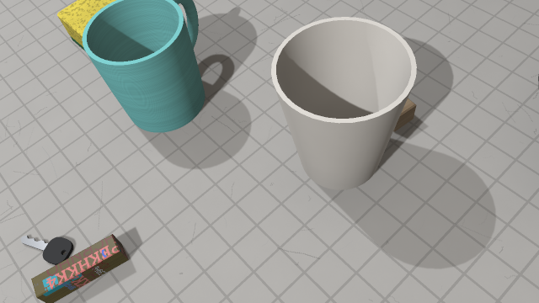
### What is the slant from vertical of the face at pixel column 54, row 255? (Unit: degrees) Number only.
90

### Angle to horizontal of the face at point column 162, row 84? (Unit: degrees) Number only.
88

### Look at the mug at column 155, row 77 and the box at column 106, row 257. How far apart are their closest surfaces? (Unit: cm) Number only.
9.9

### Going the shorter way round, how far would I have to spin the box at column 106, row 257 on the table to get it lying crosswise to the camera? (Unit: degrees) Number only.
31

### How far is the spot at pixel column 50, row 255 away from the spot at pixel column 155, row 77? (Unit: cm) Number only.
15.1

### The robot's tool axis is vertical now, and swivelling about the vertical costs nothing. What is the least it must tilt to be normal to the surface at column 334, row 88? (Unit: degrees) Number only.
82

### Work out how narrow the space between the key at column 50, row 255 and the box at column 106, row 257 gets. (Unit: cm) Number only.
1.0

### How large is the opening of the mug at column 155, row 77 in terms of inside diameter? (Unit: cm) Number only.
7.0

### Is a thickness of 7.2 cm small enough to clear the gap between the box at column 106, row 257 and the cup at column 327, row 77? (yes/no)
Yes.

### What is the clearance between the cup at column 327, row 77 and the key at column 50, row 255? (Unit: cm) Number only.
18.0

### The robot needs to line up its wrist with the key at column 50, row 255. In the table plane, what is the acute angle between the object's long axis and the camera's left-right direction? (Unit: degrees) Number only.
20

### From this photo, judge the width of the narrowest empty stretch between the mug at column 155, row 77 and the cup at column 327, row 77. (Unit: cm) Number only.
8.3

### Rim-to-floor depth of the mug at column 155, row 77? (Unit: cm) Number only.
8.0

